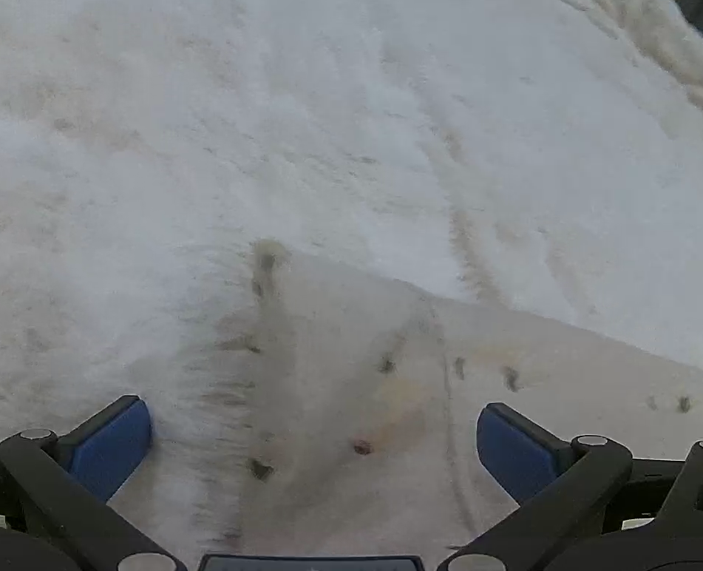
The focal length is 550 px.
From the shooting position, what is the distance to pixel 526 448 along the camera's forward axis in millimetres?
115

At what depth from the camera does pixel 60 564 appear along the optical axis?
2.08 inches

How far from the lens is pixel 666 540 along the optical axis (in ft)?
0.20

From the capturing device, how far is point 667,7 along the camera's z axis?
3.257 feet

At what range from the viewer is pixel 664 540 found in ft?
0.20

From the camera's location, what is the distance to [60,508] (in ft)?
0.22

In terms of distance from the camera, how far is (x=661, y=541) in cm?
6.0

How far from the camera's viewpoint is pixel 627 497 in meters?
0.08

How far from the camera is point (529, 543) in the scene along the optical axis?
0.07 metres
